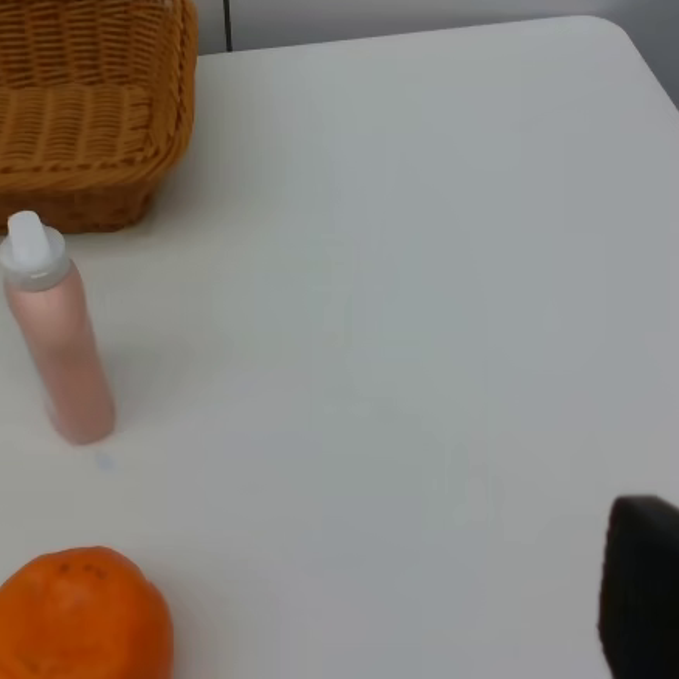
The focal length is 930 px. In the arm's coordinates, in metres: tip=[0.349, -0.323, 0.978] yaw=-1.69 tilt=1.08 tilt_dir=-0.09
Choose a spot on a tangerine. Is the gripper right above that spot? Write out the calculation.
Tangerine: pixel (76, 617)
Going straight down, the gripper lands: below the picture
Offset right in the picture ≈ -0.071 m
Offset up in the picture ≈ 0.078 m
Picture right, in the arm's axes = (cos(yaw), sin(yaw)) = (cos(-1.69), sin(-1.69)) = (-0.119, -0.993)
Picture up, in the arm's axes = (-sin(yaw), cos(yaw)) = (0.993, -0.119)
Move = offset right · picture right + offset up · picture up = -0.071 · (-0.119, -0.993) + 0.078 · (0.993, -0.119) = (0.086, 0.061) m
New position = tip + move = (0.349, -0.323) + (0.086, 0.061) = (0.435, -0.262) m
Distance to move = √(0.086² + 0.061²) = 0.105 m
Lined up (within 0.02 m)? 0.105 ≥ 0.02, so no
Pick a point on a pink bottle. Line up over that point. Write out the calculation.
Pink bottle: pixel (56, 330)
Going straight down, the gripper lands: below the picture
Offset right in the picture ≈ -0.082 m
Offset up in the picture ≈ 0.180 m
Picture right, in the arm's axes = (cos(yaw), sin(yaw)) = (cos(-1.69), sin(-1.69)) = (-0.119, -0.993)
Picture up, in the arm's axes = (-sin(yaw), cos(yaw)) = (0.993, -0.119)
Move = offset right · picture right + offset up · picture up = -0.082 · (-0.119, -0.993) + 0.180 · (0.993, -0.119) = (0.188, 0.060) m
New position = tip + move = (0.349, -0.323) + (0.188, 0.060) = (0.537, -0.263) m
Distance to move = √(0.188² + 0.060²) = 0.197 m
Already lined up (within 0.02 m)? 0.197 ≥ 0.02, so no
